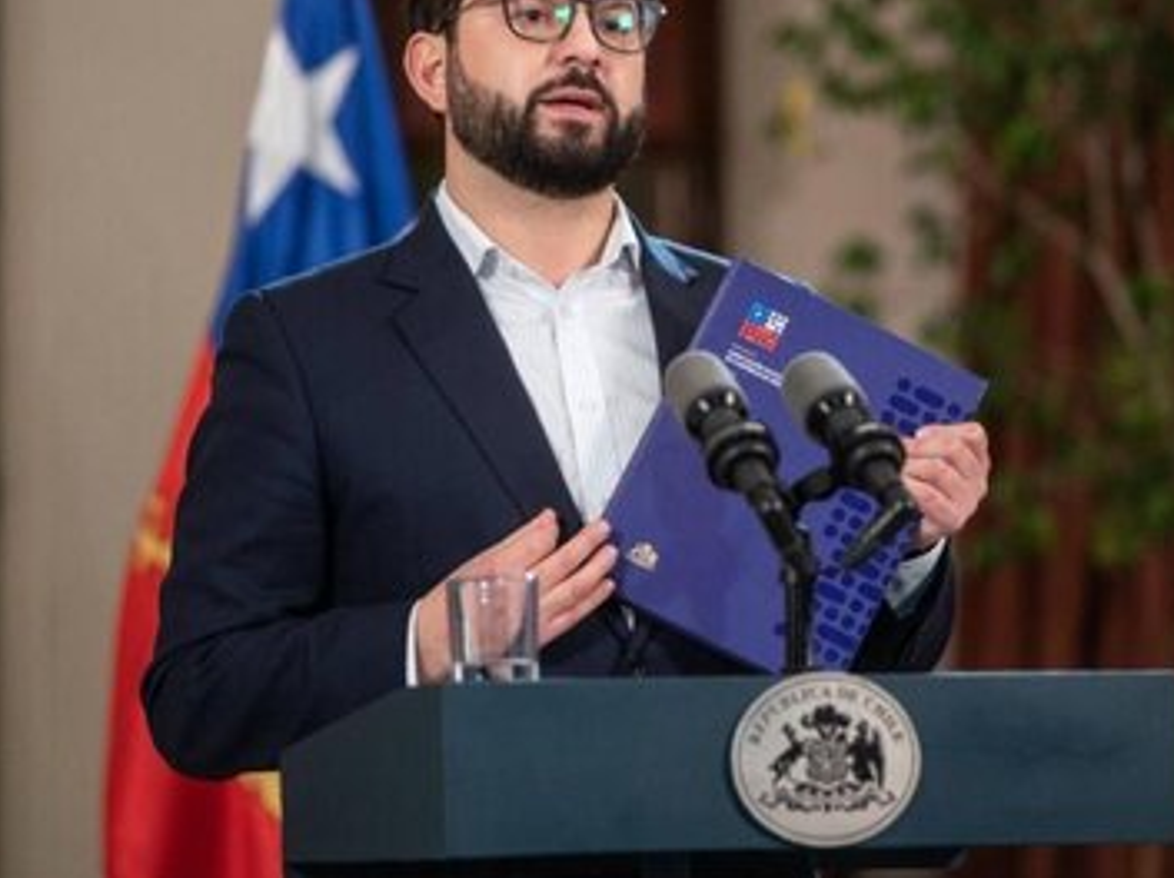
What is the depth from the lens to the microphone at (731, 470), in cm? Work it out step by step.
Edges: (683, 353), (808, 579)
Physical size across the line of sight ≈ 17.0 cm
Size in the image = √((808 - 683)² + (579 - 353)²) = 258 px
Focal length ≈ 6030 px
Depth = focal length · physical size / size in the image = 6030 · 17.0 / 258 = 397.3 cm
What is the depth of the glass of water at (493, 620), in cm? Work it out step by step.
Edges: (493, 573), (493, 681)
Physical size across the line of sight ≈ 7.5 cm
Size in the image = 681 - 573 = 108 px
Depth = focal length · physical size / size in the image = 6030 · 7.5 / 108 = 418.8 cm
